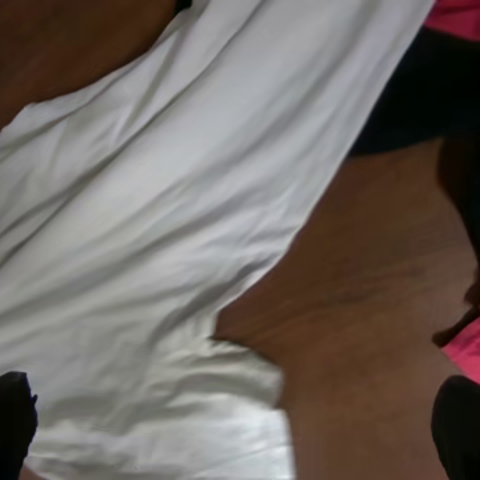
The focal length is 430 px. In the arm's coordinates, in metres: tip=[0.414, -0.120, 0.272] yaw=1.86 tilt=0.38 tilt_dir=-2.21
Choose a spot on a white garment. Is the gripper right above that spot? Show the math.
White garment: pixel (55, 264)
Going straight down, the gripper lands at: (314, 240)
Offset right in the image ≈ -0.250 m
Offset up in the image ≈ -0.032 m
Image right, in the arm's axes = (cos(yaw), sin(yaw)) = (cos(1.86), sin(1.86)) = (-0.285, 0.958)
Image up, in the arm's axes = (-sin(yaw), cos(yaw)) = (-0.958, -0.285)
Move = offset right × image right + offset up × image up = -0.250 × (-0.285, 0.958) + (-0.032) × (-0.958, -0.285) = (0.102, -0.230) m
Goal = tip + move = (0.414, -0.120) + (0.102, -0.230) = (0.516, -0.350) m
Distance to move = √(0.102² + (-0.230)²) = 0.252 m
Lined up (within 0.02 m)? 0.252 ≥ 0.02, so no
